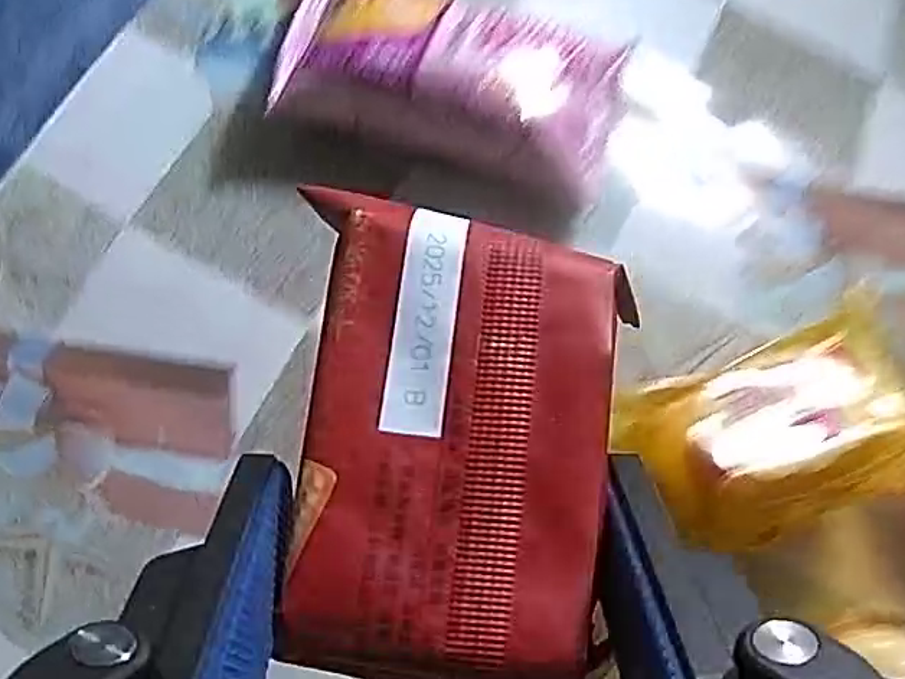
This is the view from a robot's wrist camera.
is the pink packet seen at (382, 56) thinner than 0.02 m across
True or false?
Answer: false
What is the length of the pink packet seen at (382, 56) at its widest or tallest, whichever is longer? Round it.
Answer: roughly 0.10 m
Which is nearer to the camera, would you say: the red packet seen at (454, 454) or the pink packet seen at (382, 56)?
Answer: the red packet
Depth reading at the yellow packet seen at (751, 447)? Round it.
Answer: roughly 0.19 m
